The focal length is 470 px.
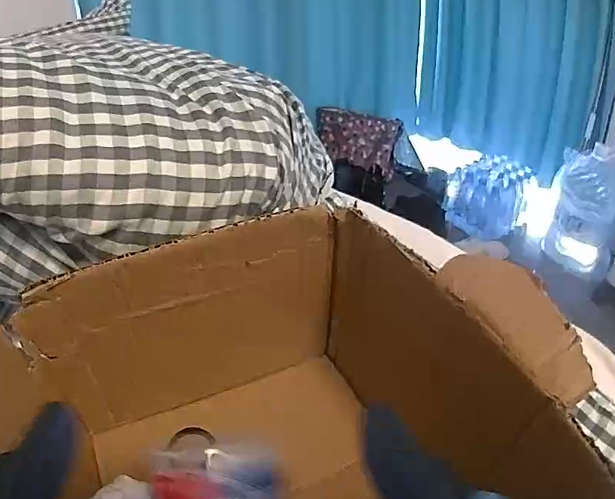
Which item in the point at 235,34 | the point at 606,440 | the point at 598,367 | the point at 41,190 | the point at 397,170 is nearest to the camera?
the point at 41,190

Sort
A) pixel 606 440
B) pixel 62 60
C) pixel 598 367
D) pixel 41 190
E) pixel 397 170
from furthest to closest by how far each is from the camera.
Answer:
pixel 397 170 > pixel 598 367 > pixel 606 440 > pixel 62 60 > pixel 41 190

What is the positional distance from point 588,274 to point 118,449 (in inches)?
67.00

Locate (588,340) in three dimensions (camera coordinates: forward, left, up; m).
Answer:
(0.396, -0.283, -0.080)

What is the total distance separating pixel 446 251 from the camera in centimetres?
51.5

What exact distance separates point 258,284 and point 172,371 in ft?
0.295

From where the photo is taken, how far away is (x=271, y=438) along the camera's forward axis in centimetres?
32.6

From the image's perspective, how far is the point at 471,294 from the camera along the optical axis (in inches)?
9.30

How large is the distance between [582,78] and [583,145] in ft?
0.900

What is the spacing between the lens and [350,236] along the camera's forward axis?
31.3 cm

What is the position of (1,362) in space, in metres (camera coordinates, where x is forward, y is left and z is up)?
(0.213, 0.169, -0.062)

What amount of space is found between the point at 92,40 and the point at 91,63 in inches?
4.53

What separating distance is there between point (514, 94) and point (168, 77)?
6.360ft

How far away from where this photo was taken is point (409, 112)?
224.8 centimetres

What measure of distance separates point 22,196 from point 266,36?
1.513m

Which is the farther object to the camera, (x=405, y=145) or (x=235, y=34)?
(x=405, y=145)

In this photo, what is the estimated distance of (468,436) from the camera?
244 millimetres

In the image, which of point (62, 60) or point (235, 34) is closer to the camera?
point (62, 60)

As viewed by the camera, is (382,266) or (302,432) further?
(302,432)

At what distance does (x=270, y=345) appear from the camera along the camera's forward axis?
35.5cm

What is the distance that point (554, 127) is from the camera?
5.786ft

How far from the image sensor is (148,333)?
293 millimetres

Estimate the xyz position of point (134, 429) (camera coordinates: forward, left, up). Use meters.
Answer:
(0.321, 0.130, -0.139)
